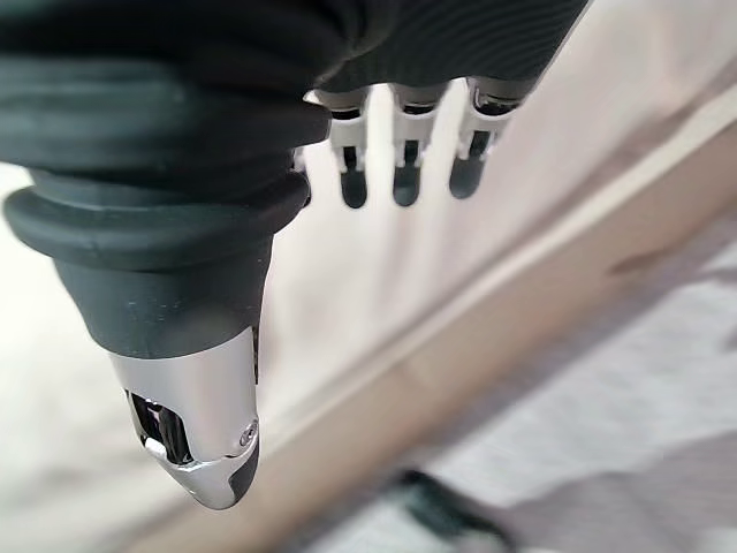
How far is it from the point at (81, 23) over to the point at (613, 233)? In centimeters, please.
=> About 54.3 cm
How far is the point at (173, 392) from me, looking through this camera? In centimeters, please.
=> About 6.9 cm
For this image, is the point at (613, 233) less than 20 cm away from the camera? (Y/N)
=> N
